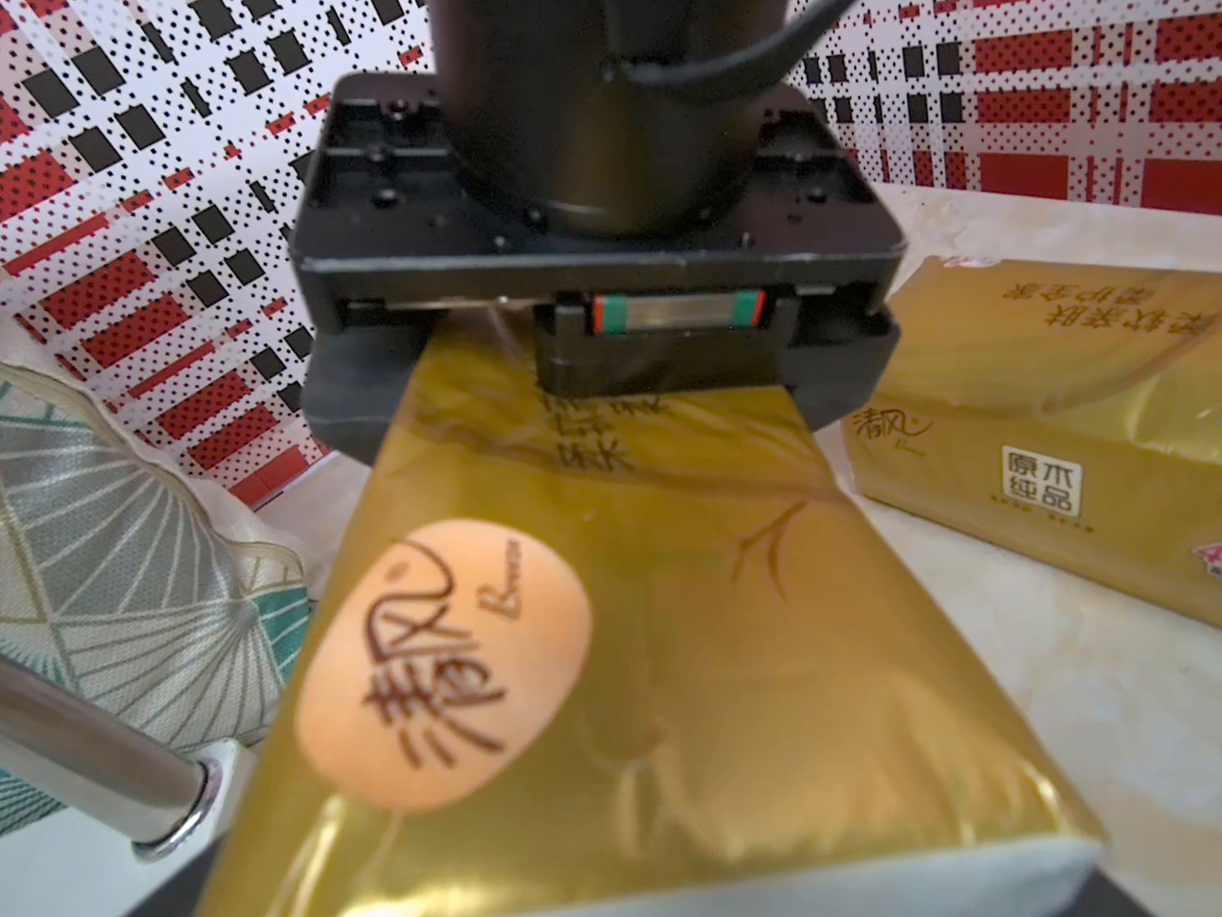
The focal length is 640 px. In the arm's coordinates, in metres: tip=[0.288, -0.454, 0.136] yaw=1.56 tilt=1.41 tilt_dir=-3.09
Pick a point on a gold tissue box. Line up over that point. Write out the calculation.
Gold tissue box: at (1199, 435)
Going straight down, the gripper lands at: (631, 808)
Error right in the picture ≈ 0.143 m
Error up in the picture ≈ 0.094 m
Picture right, in the arm's axes = (cos(yaw), sin(yaw)) = (cos(1.56), sin(1.56)) = (0.011, 1.000)
Picture up, in the arm's axes = (-sin(yaw), cos(yaw)) = (-1.000, 0.011)
Move = error right · picture right + error up · picture up = 0.143 · (0.011, 1.000) + 0.094 · (-1.000, 0.011) = (-0.092, 0.144) m
New position = tip + move = (0.288, -0.454) + (-0.092, 0.144) = (0.196, -0.310) m
Distance to move = √((-0.092)² + 0.144²) = 0.171 m
Lined up before moving (within 0.02 m)? 0.171 ≥ 0.02, so no
